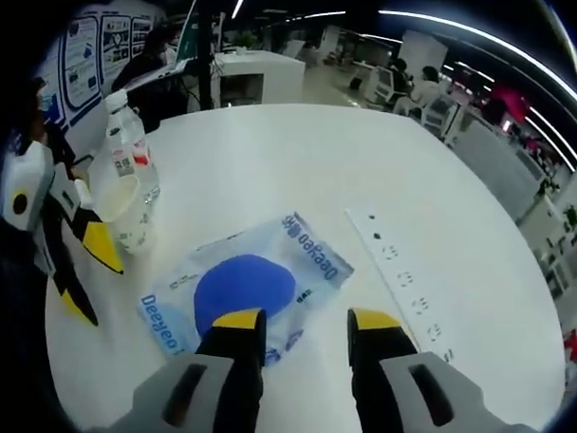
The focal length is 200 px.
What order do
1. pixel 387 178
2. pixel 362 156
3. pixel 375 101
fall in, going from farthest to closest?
pixel 375 101, pixel 362 156, pixel 387 178

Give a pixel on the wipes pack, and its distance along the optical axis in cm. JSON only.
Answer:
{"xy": [251, 282], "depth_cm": 19.0}

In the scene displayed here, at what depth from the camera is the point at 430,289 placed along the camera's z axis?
21.0 centimetres

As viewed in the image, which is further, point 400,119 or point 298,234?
point 400,119

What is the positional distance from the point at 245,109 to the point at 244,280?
0.486 metres

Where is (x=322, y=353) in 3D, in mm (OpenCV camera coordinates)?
(30, 134, 162)

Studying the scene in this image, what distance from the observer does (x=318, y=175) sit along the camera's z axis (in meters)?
0.333

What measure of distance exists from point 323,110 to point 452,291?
1.861 feet

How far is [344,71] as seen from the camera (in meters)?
3.892

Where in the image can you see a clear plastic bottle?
(130, 165)

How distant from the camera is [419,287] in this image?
21.2 centimetres

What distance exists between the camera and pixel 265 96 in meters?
1.672

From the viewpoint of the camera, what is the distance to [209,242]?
23.4cm

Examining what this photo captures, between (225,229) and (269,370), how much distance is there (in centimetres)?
17.3

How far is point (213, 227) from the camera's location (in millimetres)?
249

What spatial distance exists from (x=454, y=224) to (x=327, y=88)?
13.331ft

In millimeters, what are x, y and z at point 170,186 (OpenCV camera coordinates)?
(-197, -50, 290)

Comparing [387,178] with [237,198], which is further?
[387,178]

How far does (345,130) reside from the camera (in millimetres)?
469

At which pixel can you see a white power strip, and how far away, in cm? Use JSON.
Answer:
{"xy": [399, 272], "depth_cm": 22.5}
